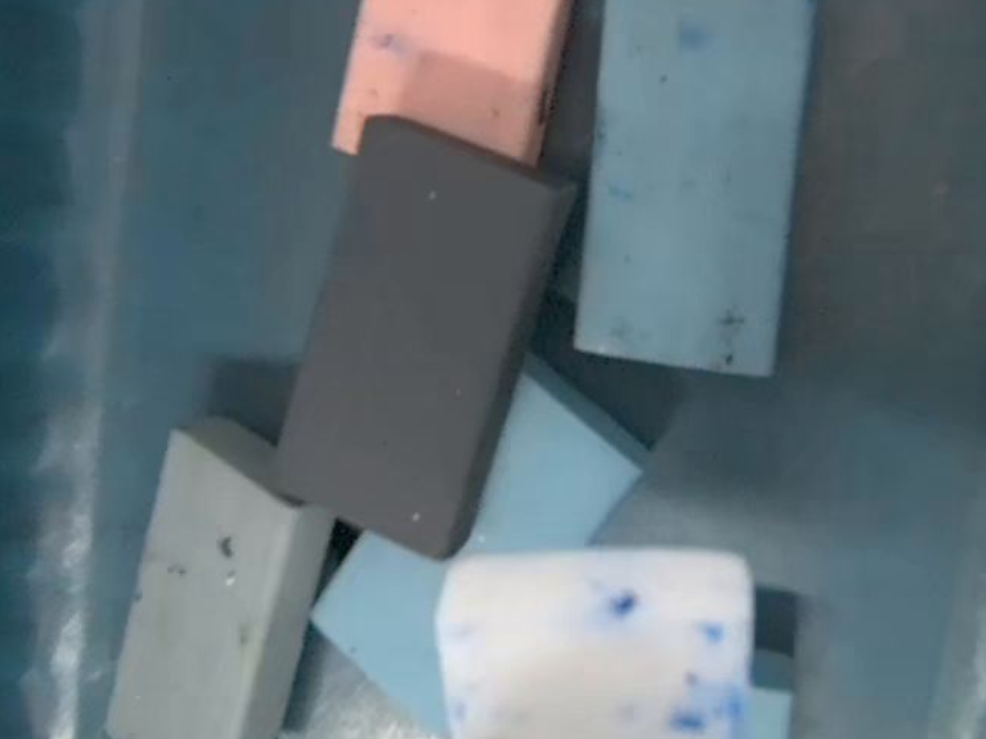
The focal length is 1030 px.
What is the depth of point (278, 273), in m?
0.145
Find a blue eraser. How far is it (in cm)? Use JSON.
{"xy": [707, 34], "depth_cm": 12.3}
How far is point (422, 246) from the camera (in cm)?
12.2
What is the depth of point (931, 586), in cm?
13.4
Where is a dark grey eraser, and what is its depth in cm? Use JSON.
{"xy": [453, 220], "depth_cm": 12.1}
